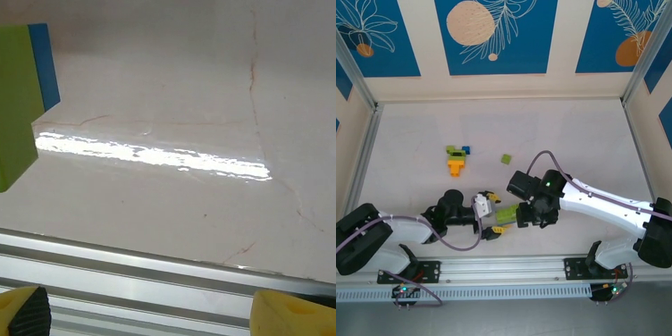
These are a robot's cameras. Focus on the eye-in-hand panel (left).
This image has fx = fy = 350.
how far is the aluminium rail seen at x=128, y=273 in front of gripper along the direction its pointing
(Unit: mm)
Answer: 115mm
Is the target, the aluminium rail seen at x=128, y=273, left or right of where the fingers are?
Answer: left
